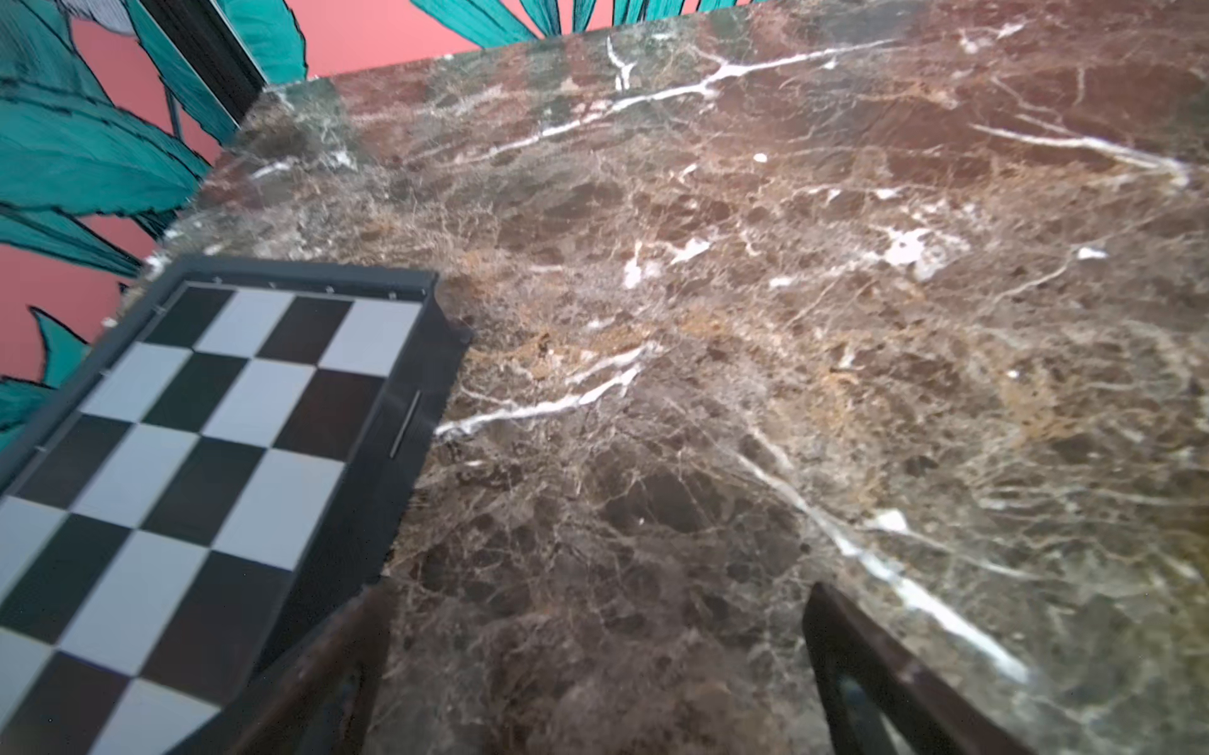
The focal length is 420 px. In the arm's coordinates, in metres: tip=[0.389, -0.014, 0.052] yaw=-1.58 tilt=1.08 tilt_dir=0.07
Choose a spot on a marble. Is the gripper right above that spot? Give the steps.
Marble: pixel (816, 247)
Where the gripper would land: (607, 627)
Gap right in the picture ~ 0.099 m
Gap up in the picture ~ 0.135 m
Picture right, in the arm's axes = (cos(yaw), sin(yaw)) = (cos(-1.58), sin(-1.58)) = (-0.009, -1.000)
Picture up, in the arm's axes = (-sin(yaw), cos(yaw)) = (1.000, -0.009)
Move = gap right * picture right + gap up * picture up = 0.099 * (-0.009, -1.000) + 0.135 * (1.000, -0.009) = (0.134, -0.100) m
Target = tip + move = (0.389, -0.014) + (0.134, -0.100) = (0.523, -0.114) m
Length of the move = sqrt(0.134**2 + (-0.100)**2) = 0.167 m
Lined up (within 0.02 m)? 0.167 >= 0.02, so no
